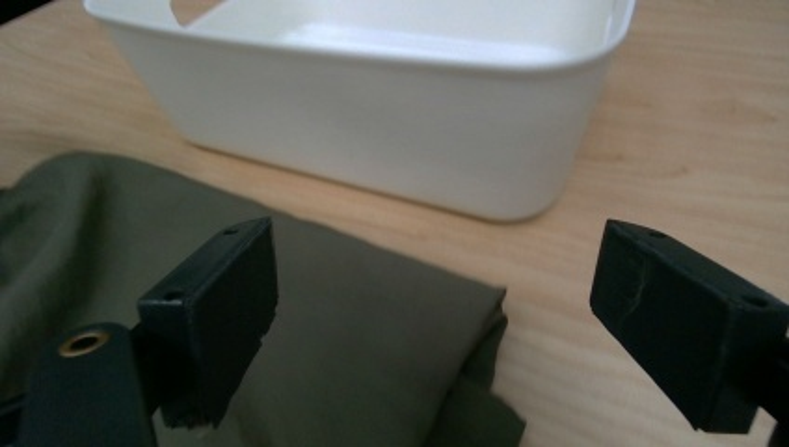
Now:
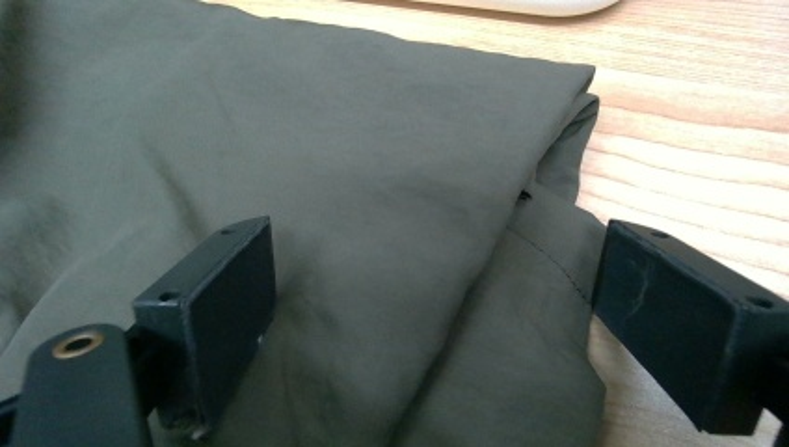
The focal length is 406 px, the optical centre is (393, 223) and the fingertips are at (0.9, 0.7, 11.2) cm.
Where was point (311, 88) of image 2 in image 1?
[307, 285]
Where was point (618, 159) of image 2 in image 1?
[528, 349]
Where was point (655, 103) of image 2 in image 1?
[560, 301]
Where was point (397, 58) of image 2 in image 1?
[368, 265]
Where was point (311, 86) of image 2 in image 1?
[307, 284]
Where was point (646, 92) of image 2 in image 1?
[554, 290]
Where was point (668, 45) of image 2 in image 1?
[574, 250]
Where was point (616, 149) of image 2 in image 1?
[527, 341]
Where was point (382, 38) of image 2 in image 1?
[361, 245]
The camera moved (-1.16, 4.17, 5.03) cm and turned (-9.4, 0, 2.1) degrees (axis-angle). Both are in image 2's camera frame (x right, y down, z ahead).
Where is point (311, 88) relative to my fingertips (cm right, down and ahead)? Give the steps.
Match in image 1: (307, 285)
Lens distortion: small
Without the rotation = (307, 285) rotated by (9.4, 0, -2.1) degrees = (309, 221)
Disparity in y = 221 − 88 = 133 px
Pixels from centre = 221 − 223 = -2 px
Depth = (focal length × move down − pixels from centre × move ahead) ÷ disparity = (406 × 4.17 − (-2) × 5.03) ÷ 133 = (1693.02 − (-10.06)) ÷ 133 = 1703.08 ÷ 133 = 12.8 cm
Right of the camera = (x − centre x) × depth ÷ focal length = (311 − 393) × 12.8 ÷ 406 = -2.6 cm
Down from the camera = (y − centre y) × depth ÷ focal length = (88 − 223) × 12.8 ÷ 406 = -4.3 cm
From the fingertips = (right, down, depth) − fingertips = (-2.6, -4.3, 12.8) − (0.9, 0.7, 11.2) = (-3.5, -5.0, 1.6) cm
Between the fingers? no
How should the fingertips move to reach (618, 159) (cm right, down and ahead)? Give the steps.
Match in image 1: (528, 349)
Lens distortion: small
Without the rotation = (528, 349) rotated by (9.4, 0, -2.1) degrees = (526, 274)
Disparity in y = 274 − 159 = 115 px
Pixels from centre = 274 − 223 = 51 px
Depth = (focal length × move down − pixels from centre × move ahead) ÷ disparity = (406 × 4.17 − 51 × 5.03) ÷ 115 = (1693.02 − 256.53) ÷ 115 = 1436.49 ÷ 115 = 12.5 cm
Right of the camera = (x − centre x) × depth ÷ focal length = (618 − 393) × 12.5 ÷ 406 = 6.9 cm
Down from the camera = (y − centre y) × depth ÷ focal length = (159 − 223) × 12.5 ÷ 406 = -2.0 cm
From the fingertips = (right, down, depth) − fingertips = (6.9, -2.0, 12.5) − (0.9, 0.7, 11.2) = (6.0, -2.7, 1.3) cm
Between the fingers? no
